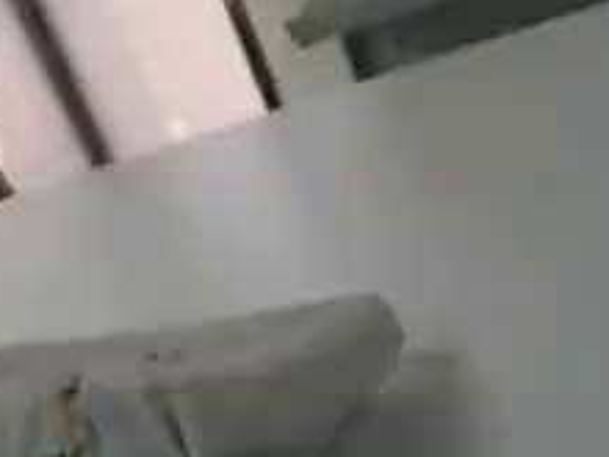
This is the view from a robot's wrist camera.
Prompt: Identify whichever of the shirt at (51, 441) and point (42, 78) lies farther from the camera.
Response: Point (42, 78).

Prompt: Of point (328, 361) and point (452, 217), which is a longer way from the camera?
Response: Point (452, 217).

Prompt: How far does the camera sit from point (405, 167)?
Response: 0.475 m.

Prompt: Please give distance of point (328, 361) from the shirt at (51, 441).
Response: 0.118 m.

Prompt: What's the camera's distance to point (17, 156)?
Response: 2.122 m.

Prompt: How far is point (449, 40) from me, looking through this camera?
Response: 1.482 m.

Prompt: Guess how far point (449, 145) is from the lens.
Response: 0.479 m.

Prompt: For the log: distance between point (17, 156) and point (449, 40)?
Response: 1.107 m.

